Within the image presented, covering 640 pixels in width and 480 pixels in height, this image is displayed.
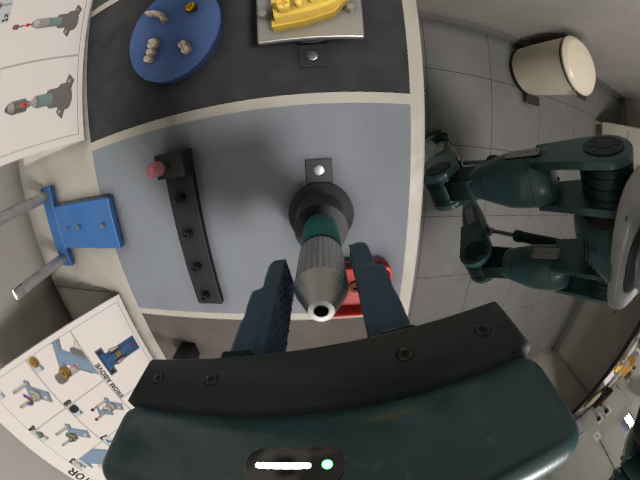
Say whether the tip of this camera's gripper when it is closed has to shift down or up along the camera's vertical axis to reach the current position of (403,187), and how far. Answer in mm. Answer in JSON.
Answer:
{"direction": "up", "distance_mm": 65}

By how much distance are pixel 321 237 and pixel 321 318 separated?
55 millimetres

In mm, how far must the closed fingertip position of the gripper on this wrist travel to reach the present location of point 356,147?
121

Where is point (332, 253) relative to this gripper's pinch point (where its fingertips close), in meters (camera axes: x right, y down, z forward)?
(0.006, -0.008, -0.014)

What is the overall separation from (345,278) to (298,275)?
0.023 metres

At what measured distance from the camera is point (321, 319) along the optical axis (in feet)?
0.374

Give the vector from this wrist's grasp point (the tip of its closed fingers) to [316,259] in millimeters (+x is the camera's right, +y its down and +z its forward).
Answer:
(-2, -6, -23)

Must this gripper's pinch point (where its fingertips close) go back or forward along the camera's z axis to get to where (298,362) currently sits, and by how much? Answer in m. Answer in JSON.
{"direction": "back", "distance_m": 0.092}

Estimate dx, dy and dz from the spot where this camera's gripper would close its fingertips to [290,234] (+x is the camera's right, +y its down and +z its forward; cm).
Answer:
(-2.9, -2.1, 9.9)

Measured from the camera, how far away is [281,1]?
0.115 m

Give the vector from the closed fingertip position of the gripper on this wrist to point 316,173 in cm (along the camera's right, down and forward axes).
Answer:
(-0.4, -7.4, 6.9)

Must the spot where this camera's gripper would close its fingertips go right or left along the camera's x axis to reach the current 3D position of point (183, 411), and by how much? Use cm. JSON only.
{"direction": "left", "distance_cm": 3.6}

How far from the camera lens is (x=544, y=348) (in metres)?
1.579

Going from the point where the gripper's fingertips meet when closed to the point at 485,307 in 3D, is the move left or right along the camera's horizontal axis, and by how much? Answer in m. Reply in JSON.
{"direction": "right", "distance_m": 0.044}

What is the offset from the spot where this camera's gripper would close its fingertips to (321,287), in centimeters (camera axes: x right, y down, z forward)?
(0.0, 0.6, -3.8)

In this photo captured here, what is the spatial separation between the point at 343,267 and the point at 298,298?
0.097ft

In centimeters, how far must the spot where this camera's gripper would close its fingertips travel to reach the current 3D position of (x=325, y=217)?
4.9

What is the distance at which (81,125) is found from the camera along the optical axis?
7.39 inches

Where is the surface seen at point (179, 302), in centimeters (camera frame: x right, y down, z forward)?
(-17.9, 7.9, 28.9)

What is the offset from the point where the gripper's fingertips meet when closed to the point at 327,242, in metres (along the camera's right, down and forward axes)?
(0.004, -0.014, -0.003)
